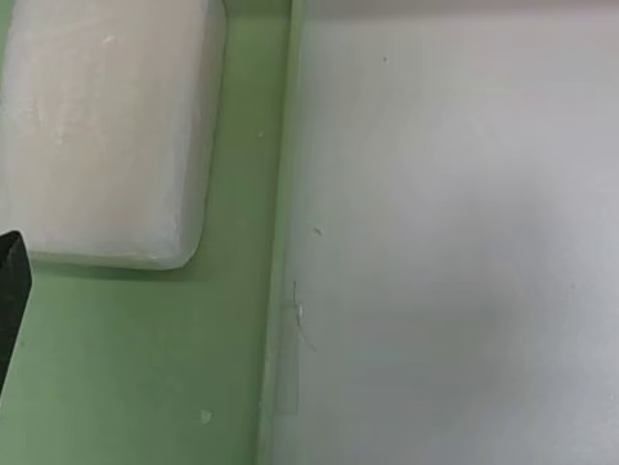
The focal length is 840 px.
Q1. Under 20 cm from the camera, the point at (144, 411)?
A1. Nope

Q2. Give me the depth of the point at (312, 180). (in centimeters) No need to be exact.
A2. Its depth is about 25 cm.

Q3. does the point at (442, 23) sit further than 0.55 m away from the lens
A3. Nope

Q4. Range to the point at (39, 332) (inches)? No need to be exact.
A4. About 10 in from the camera.

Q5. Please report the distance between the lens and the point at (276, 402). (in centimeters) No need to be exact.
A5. About 23 cm.

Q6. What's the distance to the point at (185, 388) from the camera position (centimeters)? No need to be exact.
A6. That's 24 cm.

